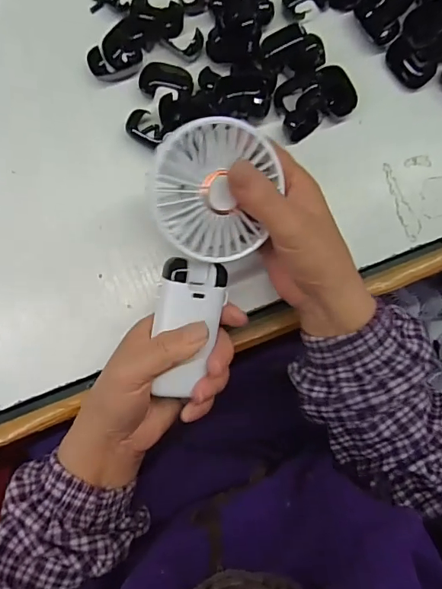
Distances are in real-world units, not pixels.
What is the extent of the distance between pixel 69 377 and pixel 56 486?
0.09 metres

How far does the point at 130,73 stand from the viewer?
1.254ft

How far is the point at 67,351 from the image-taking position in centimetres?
37.5

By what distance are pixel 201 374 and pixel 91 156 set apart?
20.2 cm

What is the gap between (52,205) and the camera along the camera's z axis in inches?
14.91

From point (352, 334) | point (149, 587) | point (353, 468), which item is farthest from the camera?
point (353, 468)

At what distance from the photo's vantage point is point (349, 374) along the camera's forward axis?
0.33 metres

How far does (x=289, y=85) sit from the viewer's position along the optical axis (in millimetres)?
380

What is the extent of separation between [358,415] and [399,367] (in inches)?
1.84

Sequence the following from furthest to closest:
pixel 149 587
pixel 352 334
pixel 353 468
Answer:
pixel 353 468
pixel 352 334
pixel 149 587

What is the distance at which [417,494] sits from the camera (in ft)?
1.13

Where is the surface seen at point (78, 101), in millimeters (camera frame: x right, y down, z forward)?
(-118, -160, 382)

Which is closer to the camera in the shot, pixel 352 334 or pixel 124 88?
pixel 352 334

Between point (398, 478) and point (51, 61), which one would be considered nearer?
point (398, 478)

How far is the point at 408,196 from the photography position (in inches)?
15.57

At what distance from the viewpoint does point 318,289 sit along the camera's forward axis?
0.996ft

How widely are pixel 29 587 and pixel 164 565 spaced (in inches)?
3.93

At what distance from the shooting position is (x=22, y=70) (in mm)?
386

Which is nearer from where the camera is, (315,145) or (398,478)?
(398,478)

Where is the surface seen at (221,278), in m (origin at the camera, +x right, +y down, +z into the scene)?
(0.000, -0.010, 0.310)

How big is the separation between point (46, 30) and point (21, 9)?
27 millimetres

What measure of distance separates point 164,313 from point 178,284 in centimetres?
2.3

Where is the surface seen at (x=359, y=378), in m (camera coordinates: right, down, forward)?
(0.097, 0.059, 0.324)
